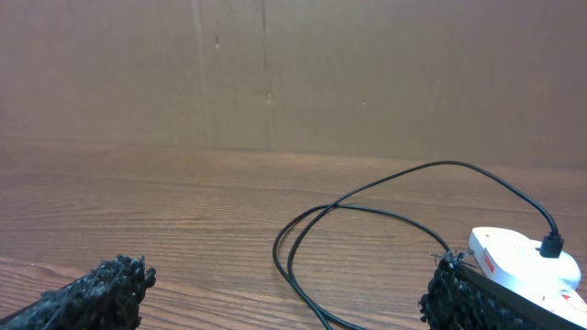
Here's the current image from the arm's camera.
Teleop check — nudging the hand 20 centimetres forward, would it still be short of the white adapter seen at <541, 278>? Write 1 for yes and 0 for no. 0
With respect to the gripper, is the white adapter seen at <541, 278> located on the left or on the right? Should be right.
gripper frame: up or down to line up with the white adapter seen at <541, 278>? You'd move down.
